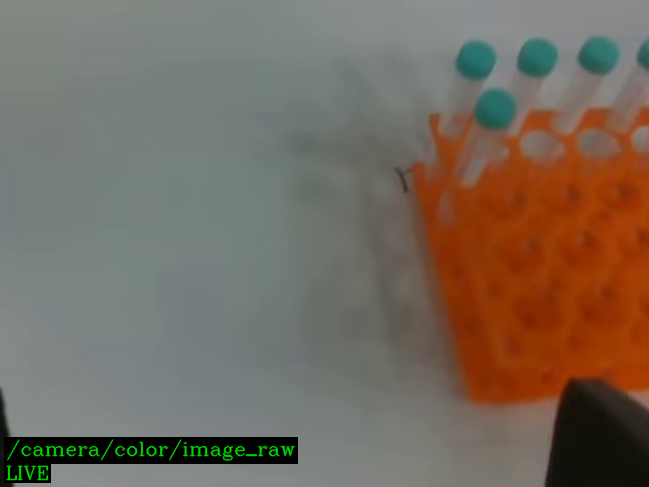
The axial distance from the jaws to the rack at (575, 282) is three hundred thirty-seven millimetres.
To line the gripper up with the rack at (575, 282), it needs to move one hundred seventy-two millimetres to the right.
